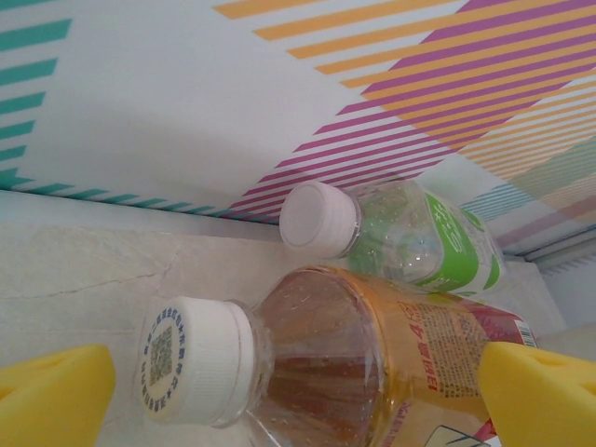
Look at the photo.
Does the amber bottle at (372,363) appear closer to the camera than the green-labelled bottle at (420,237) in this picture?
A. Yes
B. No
A
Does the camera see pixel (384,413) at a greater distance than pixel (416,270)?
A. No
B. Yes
A
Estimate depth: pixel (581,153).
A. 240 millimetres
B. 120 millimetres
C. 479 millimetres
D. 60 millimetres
A
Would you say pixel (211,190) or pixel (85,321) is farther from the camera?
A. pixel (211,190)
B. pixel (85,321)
A
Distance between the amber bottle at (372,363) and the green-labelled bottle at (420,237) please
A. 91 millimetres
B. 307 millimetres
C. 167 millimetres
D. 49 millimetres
A
